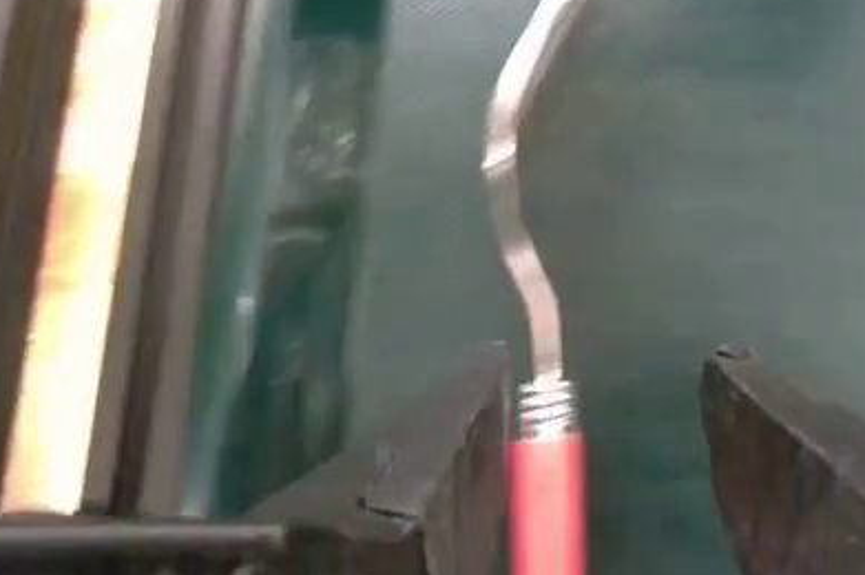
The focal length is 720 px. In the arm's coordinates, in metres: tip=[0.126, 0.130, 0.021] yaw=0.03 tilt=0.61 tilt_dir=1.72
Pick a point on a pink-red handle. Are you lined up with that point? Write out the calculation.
Pink-red handle: at (545, 461)
Where the gripper would land if lowered vertically: (605, 386)
Error right in the image ≈ -0.010 m
Error up in the image ≈ -0.014 m
Image right, in the arm's axes = (cos(yaw), sin(yaw)) = (cos(0.03), sin(0.03)) = (1.000, 0.030)
Image up, in the arm's axes = (-sin(yaw), cos(yaw)) = (-0.030, 1.000)
Move = error right × image right + error up × image up = -0.010 × (1.000, 0.030) + (-0.014) × (-0.030, 1.000) = (-0.010, -0.014) m
New position = tip + move = (0.126, 0.130) + (-0.010, -0.014) = (0.116, 0.116) m
Distance to move = √((-0.010)² + (-0.014)²) = 0.017 m
Lined up (within 0.02 m)? 0.017 < 0.02, so yes
